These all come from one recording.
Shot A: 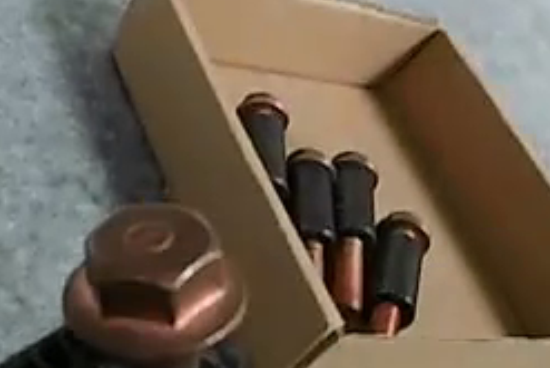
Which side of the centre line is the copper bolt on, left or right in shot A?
left
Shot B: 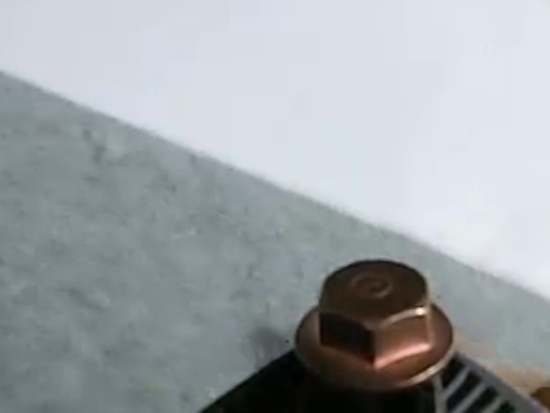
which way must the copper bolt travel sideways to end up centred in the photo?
left
